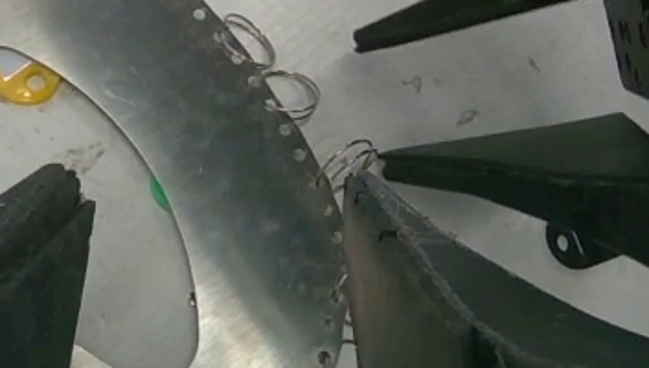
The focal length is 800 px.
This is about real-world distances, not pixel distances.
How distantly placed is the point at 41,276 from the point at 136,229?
13.0cm

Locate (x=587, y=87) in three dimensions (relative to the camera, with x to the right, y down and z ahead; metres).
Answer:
(0.105, -0.040, 0.332)

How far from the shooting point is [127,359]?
0.232m

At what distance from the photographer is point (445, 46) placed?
309mm

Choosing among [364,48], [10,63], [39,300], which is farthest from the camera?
[364,48]

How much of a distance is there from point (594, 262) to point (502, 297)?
0.231 meters

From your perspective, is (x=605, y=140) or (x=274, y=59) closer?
(x=605, y=140)

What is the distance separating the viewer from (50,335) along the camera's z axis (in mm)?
122

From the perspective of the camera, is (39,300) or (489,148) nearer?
(39,300)

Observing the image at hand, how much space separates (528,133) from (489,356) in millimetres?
204

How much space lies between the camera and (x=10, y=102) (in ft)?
0.774

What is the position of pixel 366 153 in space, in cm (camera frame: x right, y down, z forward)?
(1.4, -1.1, 28.3)

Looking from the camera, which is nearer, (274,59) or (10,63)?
(10,63)

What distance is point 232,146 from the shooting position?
0.854 ft

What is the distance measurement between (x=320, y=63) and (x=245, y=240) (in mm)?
72

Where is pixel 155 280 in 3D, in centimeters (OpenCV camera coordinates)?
(-5.2, 2.9, 24.1)

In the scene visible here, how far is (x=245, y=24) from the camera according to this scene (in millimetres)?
276

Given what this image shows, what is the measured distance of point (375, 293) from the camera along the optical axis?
0.113 meters

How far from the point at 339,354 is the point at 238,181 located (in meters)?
0.063

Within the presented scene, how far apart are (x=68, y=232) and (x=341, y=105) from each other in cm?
16.5

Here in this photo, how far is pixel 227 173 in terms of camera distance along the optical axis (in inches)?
10.15

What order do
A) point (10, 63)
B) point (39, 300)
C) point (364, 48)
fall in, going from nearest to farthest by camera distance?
point (39, 300), point (10, 63), point (364, 48)

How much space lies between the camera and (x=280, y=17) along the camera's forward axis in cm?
28.3
